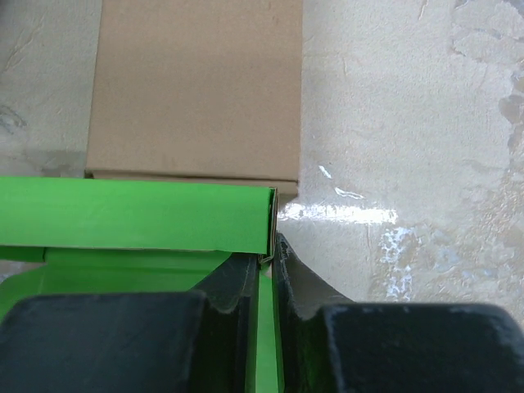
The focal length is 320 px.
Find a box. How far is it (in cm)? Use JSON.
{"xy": [199, 79], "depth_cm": 14.1}
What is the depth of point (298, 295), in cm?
7.6
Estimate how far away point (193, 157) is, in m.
0.137
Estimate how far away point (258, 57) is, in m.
0.143
